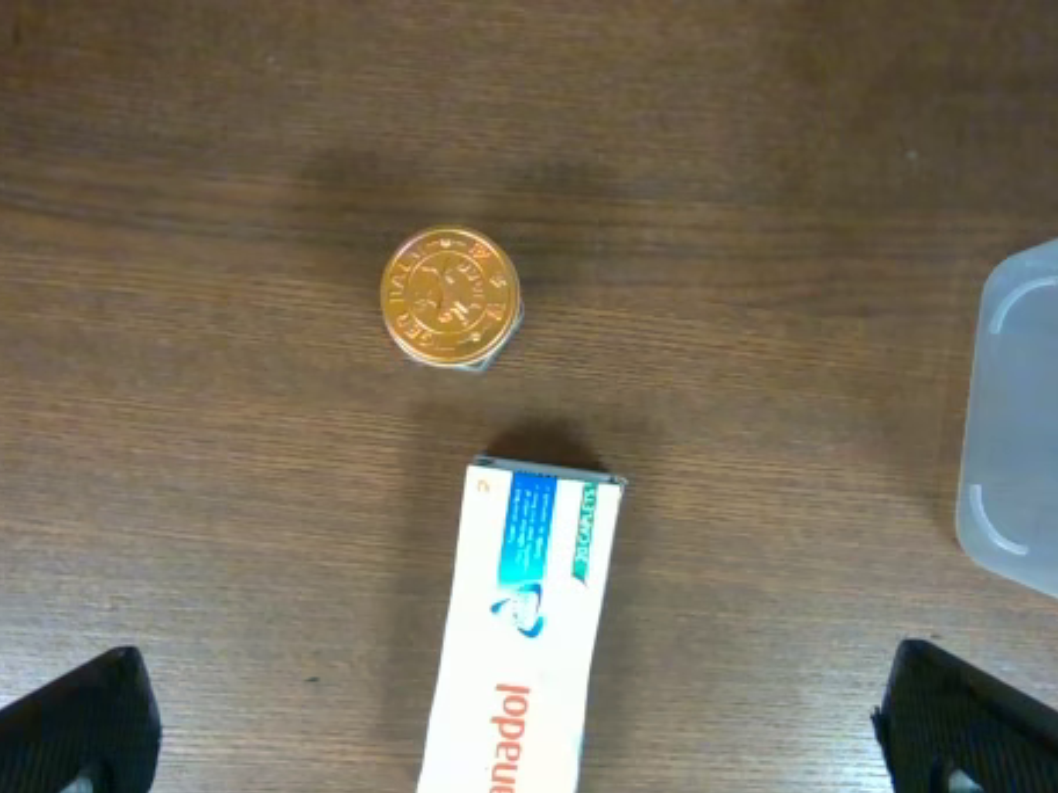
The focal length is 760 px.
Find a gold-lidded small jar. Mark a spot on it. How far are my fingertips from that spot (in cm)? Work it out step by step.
Where the fingertips would meet: pixel (520, 686), depth ~ 9.5 cm
Gold-lidded small jar: pixel (448, 281), depth ~ 21.3 cm
Ahead = object depth - fingertip depth = 21.3 - 9.5 = 11.8 cm
Right of the fingertips ~ -2.1 cm
Down from the fingertips ~ -7.3 cm
Distance = sqrt(ahead**2 + right**2 + down**2) = sqrt(11.8**2 + (-2.1)**2 + (-7.3)**2) = 14.0 cm
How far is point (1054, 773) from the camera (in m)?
0.066
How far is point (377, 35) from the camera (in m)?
0.262
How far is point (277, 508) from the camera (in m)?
0.262
